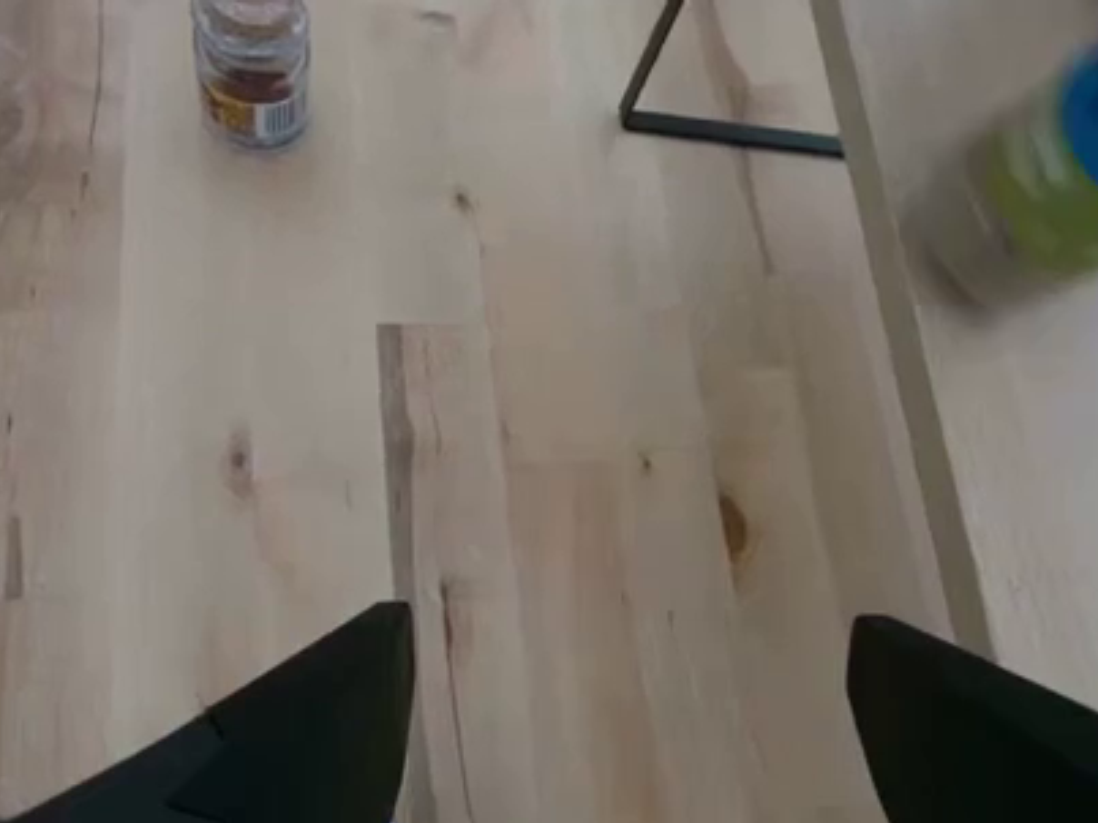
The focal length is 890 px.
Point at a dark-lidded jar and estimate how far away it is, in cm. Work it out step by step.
Pixel: (243, 42)
Edge pixels: (200, 74), (306, 74)
Span in pixels = 306 - 200 = 106 px
Real span ~ 3.8 cm
Distance from the camera = focal length * real span / span in pixels = 890 * 3.8 / 106 = 31.9 cm
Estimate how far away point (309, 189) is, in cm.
34.9
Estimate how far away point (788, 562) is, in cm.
35.7
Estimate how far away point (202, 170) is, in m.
0.34
